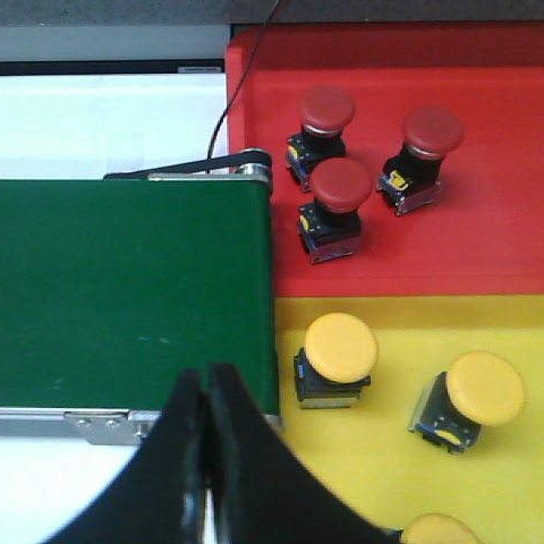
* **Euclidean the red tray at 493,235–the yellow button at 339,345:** 19.1 cm
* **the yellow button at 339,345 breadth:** 3.7 cm
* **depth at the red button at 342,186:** 33.9 cm
